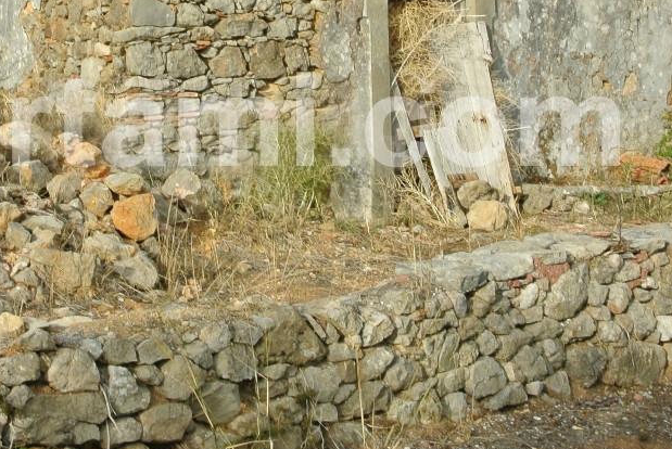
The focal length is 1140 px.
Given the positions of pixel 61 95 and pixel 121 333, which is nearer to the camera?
pixel 121 333

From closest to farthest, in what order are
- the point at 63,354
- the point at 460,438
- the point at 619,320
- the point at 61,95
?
the point at 63,354 → the point at 460,438 → the point at 619,320 → the point at 61,95

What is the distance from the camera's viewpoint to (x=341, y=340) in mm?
5699

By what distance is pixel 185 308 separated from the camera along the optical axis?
5651 millimetres

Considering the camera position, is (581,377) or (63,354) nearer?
(63,354)

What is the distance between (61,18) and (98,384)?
15.3 feet

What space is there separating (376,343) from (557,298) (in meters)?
1.43

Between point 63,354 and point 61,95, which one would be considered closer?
point 63,354

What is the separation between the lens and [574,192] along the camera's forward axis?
31.3ft

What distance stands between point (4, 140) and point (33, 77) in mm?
1696

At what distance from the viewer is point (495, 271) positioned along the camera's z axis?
255 inches

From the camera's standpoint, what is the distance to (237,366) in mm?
5237

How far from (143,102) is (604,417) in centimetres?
374

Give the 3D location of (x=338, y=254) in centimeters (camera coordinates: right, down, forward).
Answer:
(1, 18, 718)

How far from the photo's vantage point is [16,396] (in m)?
4.58

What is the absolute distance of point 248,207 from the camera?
25.2 feet

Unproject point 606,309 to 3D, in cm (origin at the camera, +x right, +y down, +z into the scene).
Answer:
(161, 50, 705)

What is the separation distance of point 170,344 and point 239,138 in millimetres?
3508

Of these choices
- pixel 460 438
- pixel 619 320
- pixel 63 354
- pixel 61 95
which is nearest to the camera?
pixel 63 354

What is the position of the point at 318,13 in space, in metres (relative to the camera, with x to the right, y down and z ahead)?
(-0.13, -1.63, 8.70)

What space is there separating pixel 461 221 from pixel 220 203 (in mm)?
2015

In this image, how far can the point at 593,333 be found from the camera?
6.95 meters

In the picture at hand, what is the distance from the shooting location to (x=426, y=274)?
6.24m
